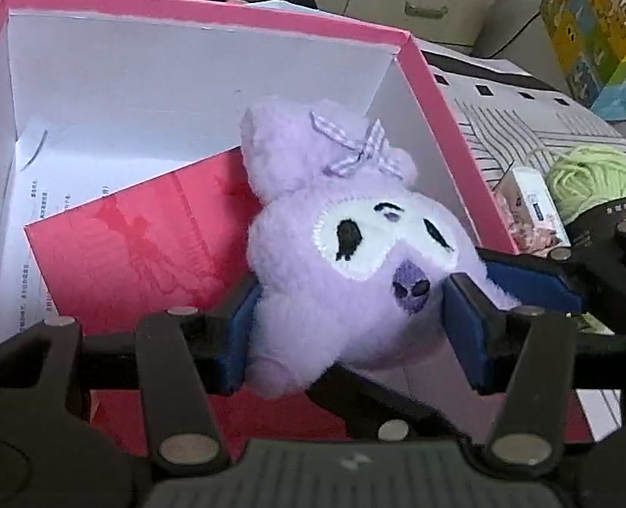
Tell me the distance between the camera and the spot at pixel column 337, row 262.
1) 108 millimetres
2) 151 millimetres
2) 151 millimetres
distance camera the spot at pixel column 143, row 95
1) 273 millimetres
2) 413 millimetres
1) 273 millimetres
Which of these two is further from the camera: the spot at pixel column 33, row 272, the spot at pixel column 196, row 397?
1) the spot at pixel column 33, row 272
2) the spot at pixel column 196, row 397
1) the spot at pixel column 33, row 272
